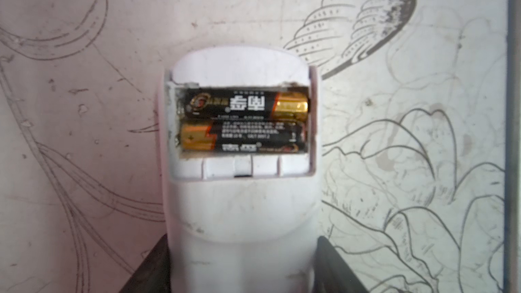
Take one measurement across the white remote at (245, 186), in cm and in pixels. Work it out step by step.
True size: about 5.7 cm
Edges: (162, 187), (320, 186)
Size in pixels = sqrt((320 - 162)^2 + (187 - 186)^2) = 158 px
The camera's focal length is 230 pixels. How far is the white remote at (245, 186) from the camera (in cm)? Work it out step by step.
Distance = focal length * true size / size in pixels = 230 * 5.7 / 158 = 8.3 cm
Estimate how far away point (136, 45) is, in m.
0.092
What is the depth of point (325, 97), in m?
0.095
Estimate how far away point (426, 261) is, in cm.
10.1
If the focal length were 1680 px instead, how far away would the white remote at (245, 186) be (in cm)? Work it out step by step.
Distance = focal length * true size / size in pixels = 1680 * 5.7 / 158 = 60.6 cm
